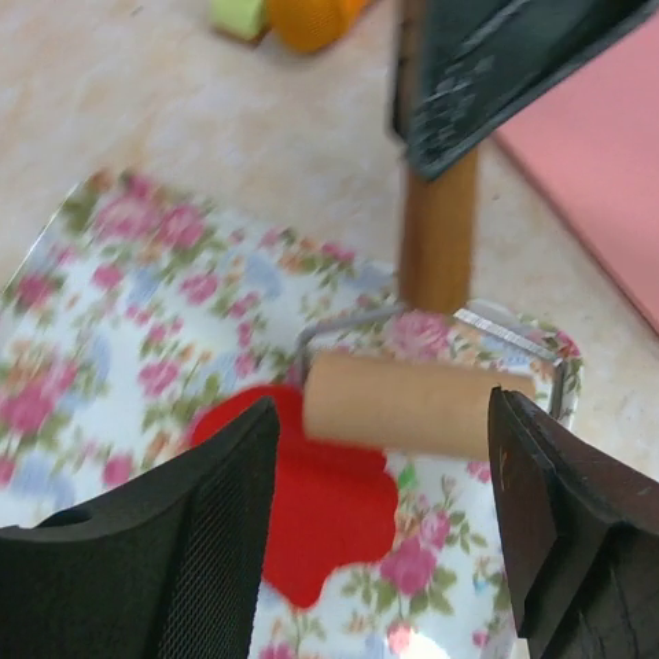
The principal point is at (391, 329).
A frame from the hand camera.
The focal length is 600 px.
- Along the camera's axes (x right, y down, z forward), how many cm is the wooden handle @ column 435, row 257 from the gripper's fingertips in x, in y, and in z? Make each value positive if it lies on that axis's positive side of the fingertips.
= 1.5, -4.4, 5.4
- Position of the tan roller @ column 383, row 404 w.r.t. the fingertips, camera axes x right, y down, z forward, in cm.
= -0.3, 1.2, 9.6
